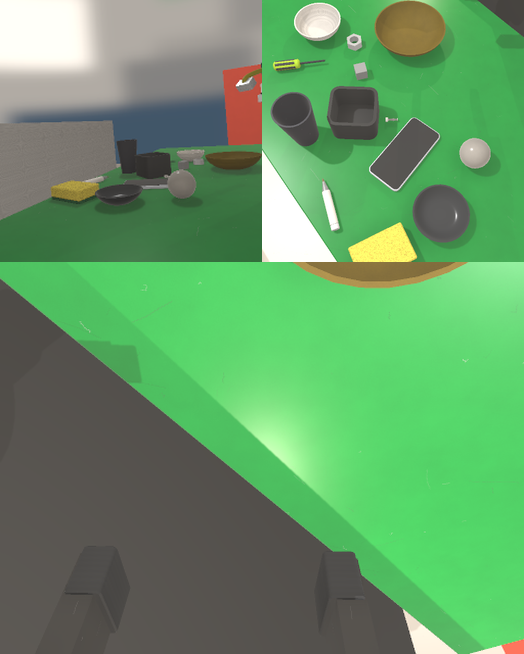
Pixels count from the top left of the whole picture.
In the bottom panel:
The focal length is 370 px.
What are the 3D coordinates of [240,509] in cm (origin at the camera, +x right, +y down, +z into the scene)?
(-2.4, 5.9, 42.5)

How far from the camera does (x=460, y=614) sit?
18.89 inches

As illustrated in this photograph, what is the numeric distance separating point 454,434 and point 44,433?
0.309 metres

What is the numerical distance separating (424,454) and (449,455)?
0.021 meters

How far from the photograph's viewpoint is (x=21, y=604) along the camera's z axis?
0.206 meters

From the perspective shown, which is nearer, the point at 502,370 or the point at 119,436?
the point at 502,370

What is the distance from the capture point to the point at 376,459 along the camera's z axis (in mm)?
309

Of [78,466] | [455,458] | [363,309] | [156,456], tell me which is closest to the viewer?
[363,309]

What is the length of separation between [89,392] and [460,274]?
0.294 m

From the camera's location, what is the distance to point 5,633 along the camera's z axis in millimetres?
193

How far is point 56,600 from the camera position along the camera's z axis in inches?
8.68

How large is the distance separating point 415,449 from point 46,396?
11.55 inches

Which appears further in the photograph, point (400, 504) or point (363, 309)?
point (400, 504)

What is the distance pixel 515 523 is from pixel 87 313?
1.334 ft

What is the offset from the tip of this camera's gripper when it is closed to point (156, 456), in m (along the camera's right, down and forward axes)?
(-0.086, -0.041, 0.228)

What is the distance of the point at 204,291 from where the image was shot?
0.223 meters

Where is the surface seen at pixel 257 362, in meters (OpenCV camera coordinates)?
(-0.003, -0.065, 0.253)

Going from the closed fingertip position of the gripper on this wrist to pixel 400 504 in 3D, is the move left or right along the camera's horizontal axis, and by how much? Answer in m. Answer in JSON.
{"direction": "right", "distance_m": 0.141}

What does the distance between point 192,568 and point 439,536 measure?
0.245 metres

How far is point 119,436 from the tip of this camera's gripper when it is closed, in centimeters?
23.8

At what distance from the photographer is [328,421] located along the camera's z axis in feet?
0.931

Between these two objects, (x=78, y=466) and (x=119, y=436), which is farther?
(x=119, y=436)

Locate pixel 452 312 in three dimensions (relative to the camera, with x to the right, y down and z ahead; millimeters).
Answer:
(118, -90, 231)

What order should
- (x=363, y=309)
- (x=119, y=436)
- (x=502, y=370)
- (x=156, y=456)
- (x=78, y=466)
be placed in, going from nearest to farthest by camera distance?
(x=363, y=309) → (x=502, y=370) → (x=78, y=466) → (x=119, y=436) → (x=156, y=456)

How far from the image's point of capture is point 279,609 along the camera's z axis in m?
0.387

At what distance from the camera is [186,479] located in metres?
0.375
